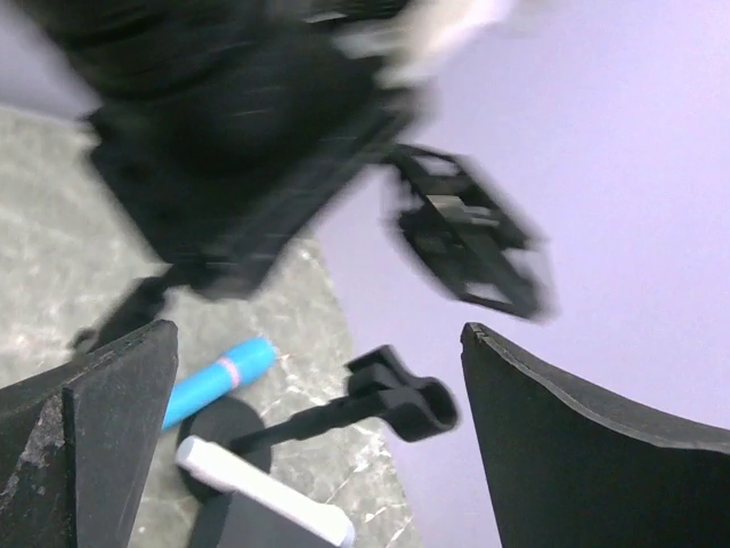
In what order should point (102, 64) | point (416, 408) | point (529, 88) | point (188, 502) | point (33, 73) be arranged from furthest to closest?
point (529, 88) > point (33, 73) > point (188, 502) > point (416, 408) > point (102, 64)

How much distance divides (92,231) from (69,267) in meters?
0.051

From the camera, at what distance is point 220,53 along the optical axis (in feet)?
0.327

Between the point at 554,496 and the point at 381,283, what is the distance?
64.8cm

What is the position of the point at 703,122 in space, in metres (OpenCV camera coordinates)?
(0.353, -0.158, 0.533)

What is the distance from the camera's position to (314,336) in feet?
2.250

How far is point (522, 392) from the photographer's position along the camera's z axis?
0.335ft

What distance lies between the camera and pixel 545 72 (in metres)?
0.618

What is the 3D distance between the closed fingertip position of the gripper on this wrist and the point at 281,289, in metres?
0.535

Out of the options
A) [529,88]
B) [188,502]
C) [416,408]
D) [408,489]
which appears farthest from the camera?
[408,489]

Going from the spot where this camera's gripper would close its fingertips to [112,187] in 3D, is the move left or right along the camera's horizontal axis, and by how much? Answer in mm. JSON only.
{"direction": "left", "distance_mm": 63}

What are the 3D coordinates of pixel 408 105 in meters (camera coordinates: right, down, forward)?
(0.013, -0.049, 0.146)

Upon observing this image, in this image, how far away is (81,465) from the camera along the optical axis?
9.3cm

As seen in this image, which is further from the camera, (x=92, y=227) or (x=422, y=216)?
(x=92, y=227)

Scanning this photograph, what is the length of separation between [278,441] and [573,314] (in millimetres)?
371

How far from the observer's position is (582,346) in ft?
1.942

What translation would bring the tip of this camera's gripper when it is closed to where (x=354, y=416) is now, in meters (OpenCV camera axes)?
(0.006, 0.088, 0.223)

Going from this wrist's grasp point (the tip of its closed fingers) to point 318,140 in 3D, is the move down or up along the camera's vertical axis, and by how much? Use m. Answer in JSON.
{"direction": "up", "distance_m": 0.054}

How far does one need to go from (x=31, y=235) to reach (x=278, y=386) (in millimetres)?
310

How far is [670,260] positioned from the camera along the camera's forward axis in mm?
549

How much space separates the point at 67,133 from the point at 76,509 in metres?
0.526

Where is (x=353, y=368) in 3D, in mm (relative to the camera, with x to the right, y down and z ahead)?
(-10, 74, 390)

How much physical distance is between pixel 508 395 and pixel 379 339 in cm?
62.7

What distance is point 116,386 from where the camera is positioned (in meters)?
0.107

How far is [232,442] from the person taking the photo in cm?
48.7

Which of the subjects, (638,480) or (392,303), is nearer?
(638,480)

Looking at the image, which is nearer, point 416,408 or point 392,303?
point 416,408
